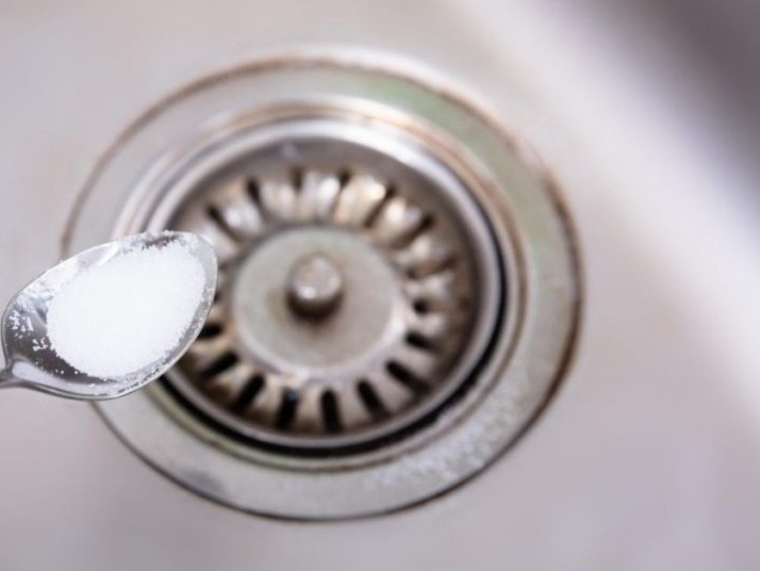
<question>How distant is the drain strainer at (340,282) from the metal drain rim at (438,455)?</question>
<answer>Approximately 5.3cm.</answer>
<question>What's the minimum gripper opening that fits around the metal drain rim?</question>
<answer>Approximately 10.8cm.</answer>
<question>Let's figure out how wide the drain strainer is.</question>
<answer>Approximately 11.1cm.</answer>
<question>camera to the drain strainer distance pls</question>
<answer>Approximately 35.8cm.</answer>
